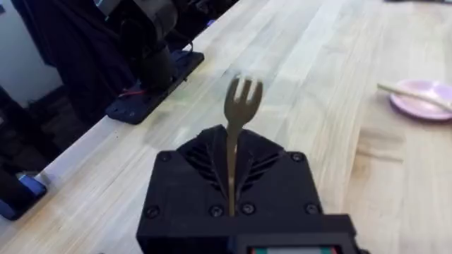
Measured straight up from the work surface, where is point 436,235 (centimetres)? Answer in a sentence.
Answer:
Measured up from the work surface, point 436,235 is at 0.0 cm.
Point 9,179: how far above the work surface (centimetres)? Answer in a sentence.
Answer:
Relative to the work surface, the height of point 9,179 is 3.4 cm.
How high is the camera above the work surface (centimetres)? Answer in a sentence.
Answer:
The camera is 23.6 cm above the work surface.
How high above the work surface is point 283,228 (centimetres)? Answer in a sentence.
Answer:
Relative to the work surface, the height of point 283,228 is 14.9 cm.
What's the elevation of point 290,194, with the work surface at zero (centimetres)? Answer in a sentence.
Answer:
Point 290,194 is 13.5 cm above the work surface.
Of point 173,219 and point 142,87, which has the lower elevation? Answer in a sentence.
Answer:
The one that's lower is point 142,87.
